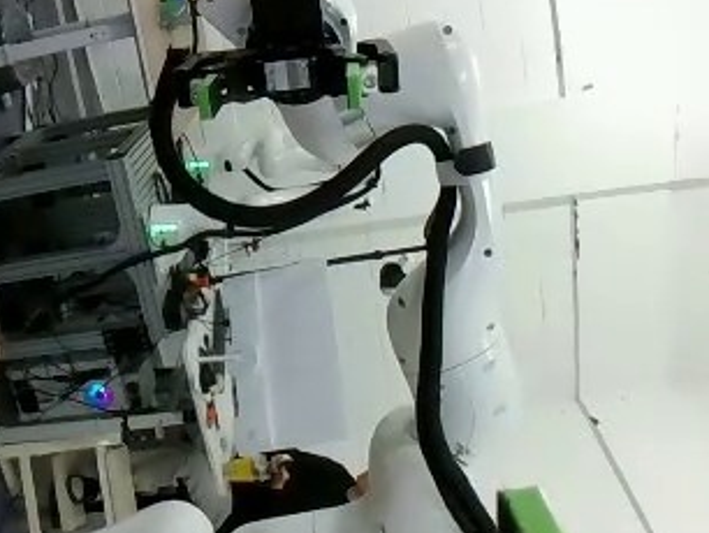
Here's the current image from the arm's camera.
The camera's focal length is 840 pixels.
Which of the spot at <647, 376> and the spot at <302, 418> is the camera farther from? That's the spot at <647, 376>.
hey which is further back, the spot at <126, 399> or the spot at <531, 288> The spot at <531, 288>, I'd say.
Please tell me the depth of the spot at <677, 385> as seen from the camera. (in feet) It's roughly 14.9 feet from the lens.
